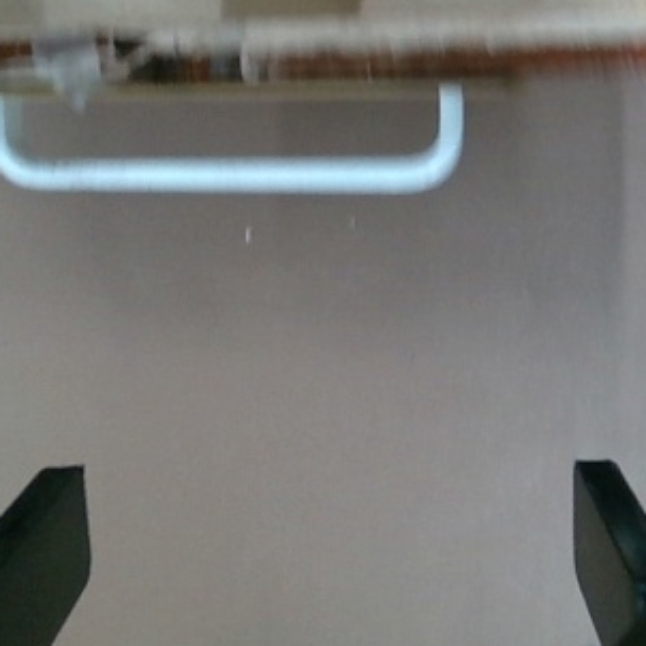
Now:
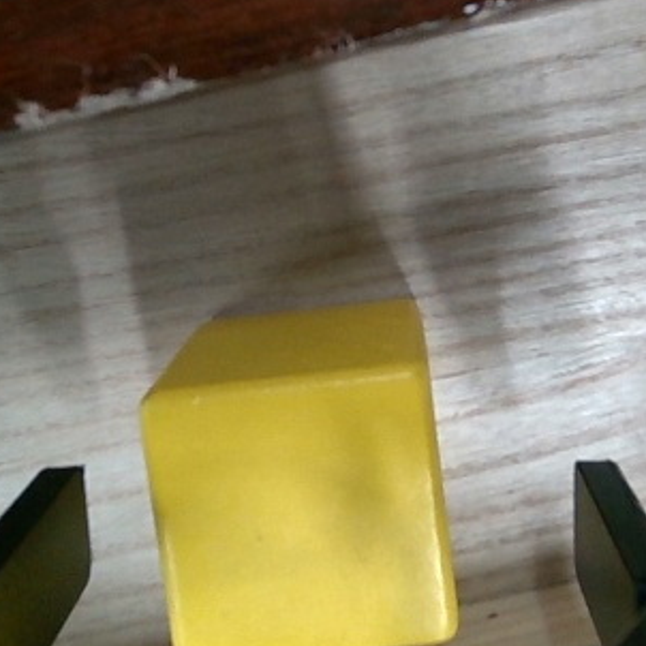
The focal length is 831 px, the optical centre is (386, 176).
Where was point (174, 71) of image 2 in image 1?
out of view
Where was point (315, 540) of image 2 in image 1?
out of view
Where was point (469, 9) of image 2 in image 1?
out of view
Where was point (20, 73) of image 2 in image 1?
out of view
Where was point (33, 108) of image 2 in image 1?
out of view
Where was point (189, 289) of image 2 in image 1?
out of view
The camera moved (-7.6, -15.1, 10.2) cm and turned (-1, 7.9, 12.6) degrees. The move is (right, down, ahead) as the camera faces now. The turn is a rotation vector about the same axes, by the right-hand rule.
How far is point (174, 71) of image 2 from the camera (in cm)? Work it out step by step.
Same point in image 1: out of view, so can't triangulate
Depth ≈ 9.4 cm
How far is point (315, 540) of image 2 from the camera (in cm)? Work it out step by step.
Same point in image 1: out of view, so can't triangulate
Depth ≈ 13.8 cm
